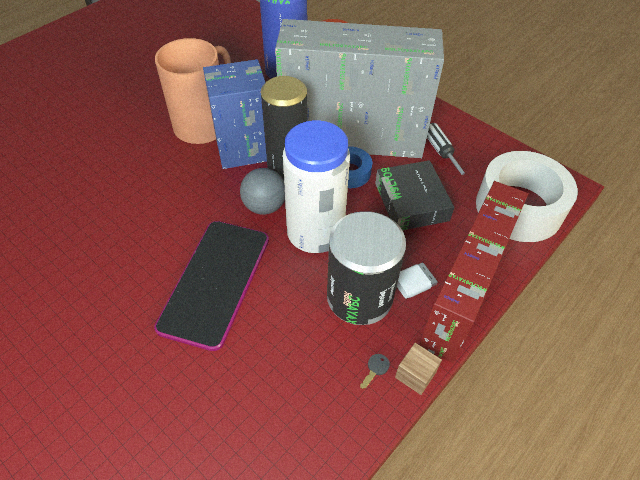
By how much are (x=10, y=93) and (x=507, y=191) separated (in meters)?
0.724

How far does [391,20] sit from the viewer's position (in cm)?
263.8

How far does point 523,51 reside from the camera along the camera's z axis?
2.498 metres

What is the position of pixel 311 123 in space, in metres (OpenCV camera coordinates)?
(-0.009, -0.119, 0.557)

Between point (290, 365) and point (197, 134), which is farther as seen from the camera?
point (197, 134)

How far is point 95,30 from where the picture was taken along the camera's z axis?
916mm

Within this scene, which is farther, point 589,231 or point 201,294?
point 589,231

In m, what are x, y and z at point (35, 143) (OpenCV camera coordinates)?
(-0.393, -0.133, 0.750)

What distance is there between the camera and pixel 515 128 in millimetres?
2180

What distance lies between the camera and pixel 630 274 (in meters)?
1.763

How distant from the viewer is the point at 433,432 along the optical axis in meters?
1.450

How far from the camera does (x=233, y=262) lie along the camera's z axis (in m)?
0.625

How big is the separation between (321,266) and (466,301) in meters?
0.189

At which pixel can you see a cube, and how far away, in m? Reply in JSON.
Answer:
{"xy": [418, 368], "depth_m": 0.526}

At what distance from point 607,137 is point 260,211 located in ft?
6.452

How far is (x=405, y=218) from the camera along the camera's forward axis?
648 mm

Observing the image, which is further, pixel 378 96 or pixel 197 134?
pixel 197 134

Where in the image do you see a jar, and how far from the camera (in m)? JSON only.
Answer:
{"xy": [315, 183], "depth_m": 0.542}

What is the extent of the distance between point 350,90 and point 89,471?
494 mm
